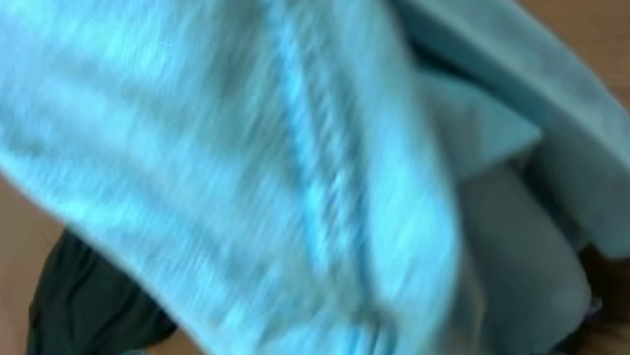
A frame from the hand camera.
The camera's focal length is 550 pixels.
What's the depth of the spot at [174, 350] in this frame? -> ~50.6 centimeters
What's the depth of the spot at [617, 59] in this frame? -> ~36.4 centimeters
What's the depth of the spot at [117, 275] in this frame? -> ~60.8 centimeters
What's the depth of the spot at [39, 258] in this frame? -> ~82.1 centimeters
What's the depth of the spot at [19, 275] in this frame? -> ~83.8 centimeters
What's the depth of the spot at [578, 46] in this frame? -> ~39.1 centimeters
